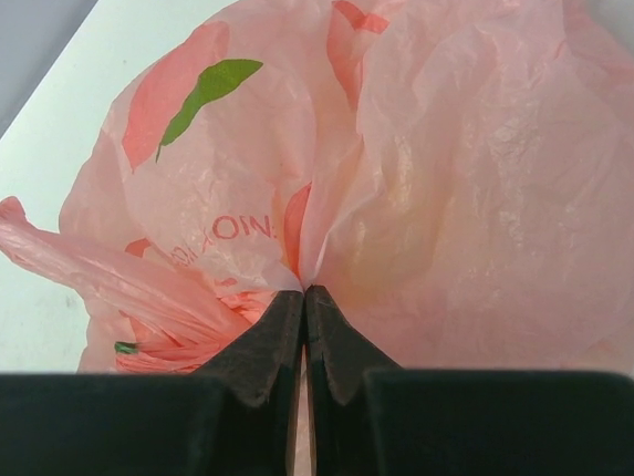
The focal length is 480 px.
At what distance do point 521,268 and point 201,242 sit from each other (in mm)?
113

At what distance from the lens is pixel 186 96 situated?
18.1cm

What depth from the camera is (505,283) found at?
0.171m

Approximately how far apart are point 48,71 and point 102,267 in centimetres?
48.7

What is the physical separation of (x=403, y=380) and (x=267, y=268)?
0.125m

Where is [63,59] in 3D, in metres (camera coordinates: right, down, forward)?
(-0.277, -0.195, 0.516)

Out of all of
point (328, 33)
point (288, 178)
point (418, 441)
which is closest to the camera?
point (418, 441)

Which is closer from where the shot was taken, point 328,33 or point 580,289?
point 580,289

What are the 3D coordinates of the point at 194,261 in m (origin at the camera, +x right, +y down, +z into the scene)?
(-0.043, 0.008, 0.169)

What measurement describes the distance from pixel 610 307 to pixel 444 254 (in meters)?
0.061

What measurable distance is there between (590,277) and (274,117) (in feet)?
0.413

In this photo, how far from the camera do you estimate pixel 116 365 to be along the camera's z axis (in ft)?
0.593

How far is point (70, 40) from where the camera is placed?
0.523 m

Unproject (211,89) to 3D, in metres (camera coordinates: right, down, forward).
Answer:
(-0.039, -0.055, 0.176)

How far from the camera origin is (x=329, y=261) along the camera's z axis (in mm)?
160

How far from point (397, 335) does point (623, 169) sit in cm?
10.0

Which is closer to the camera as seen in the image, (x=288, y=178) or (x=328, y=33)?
(x=288, y=178)

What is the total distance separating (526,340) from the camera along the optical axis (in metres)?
0.172

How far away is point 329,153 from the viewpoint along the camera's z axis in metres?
0.172

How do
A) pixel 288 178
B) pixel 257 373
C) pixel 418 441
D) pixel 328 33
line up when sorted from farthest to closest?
pixel 328 33, pixel 288 178, pixel 257 373, pixel 418 441

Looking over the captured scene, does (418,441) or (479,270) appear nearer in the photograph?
(418,441)

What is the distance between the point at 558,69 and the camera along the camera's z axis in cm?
17.1

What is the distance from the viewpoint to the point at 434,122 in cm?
17.6
